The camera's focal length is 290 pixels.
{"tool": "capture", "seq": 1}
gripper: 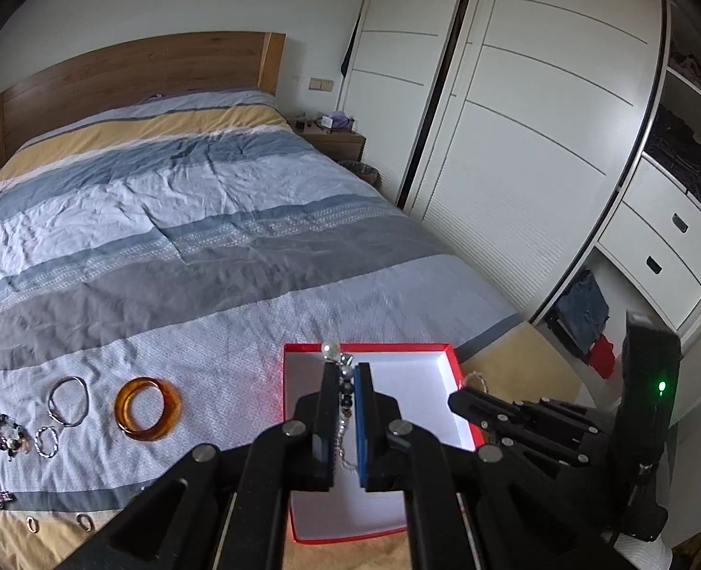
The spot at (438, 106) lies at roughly 46.2 in from the camera.
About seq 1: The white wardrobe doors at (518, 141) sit 35.3 in from the camera.
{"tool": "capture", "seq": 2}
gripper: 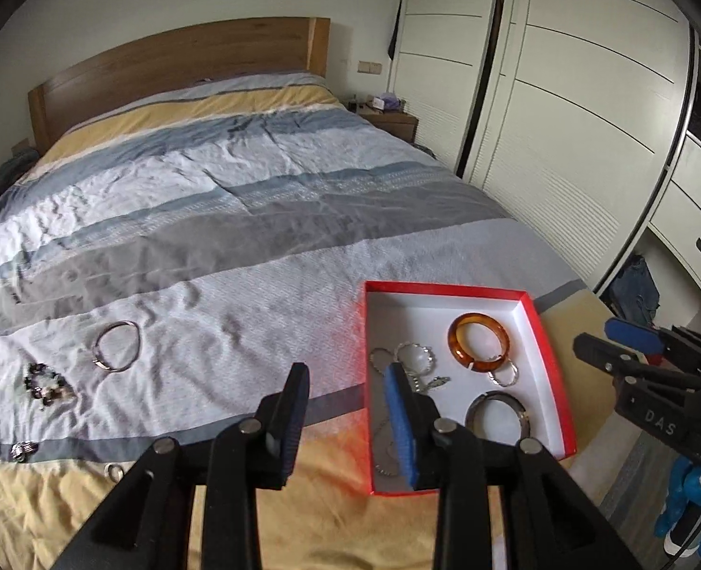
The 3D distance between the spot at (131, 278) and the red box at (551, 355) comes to 20.6 in.
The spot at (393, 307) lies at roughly 12.7 in from the camera.
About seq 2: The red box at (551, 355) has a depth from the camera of 9.9 in.
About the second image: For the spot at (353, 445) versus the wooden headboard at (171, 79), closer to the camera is the spot at (353, 445).
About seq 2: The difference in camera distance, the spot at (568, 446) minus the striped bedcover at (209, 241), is -7.4 in.
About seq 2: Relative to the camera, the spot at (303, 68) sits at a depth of 52.5 in.
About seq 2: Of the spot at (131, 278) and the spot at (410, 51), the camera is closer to the spot at (131, 278).
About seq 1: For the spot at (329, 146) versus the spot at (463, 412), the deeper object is the spot at (329, 146).
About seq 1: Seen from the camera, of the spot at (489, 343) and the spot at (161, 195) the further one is the spot at (161, 195).
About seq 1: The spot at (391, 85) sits 52.8 in from the camera.
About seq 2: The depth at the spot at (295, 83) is 45.0 in.
